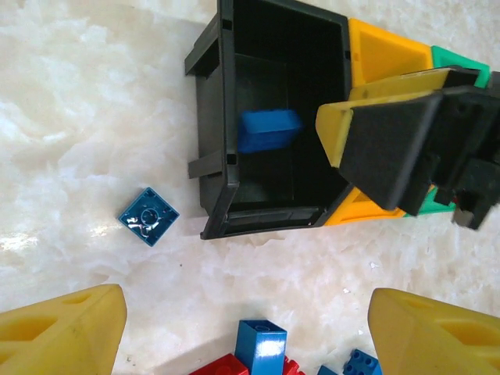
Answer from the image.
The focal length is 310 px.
After a horizontal mirror of the image, is the blue lego @ (150, 215) found to the right or left of the blue brick @ (264, 130)? Return JSON. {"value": "right"}
With the origin at the blue brick @ (264, 130) and x increasing to the right in the image, is the blue lego @ (150, 215)'s x coordinate negative or positive? Return JSON. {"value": "negative"}
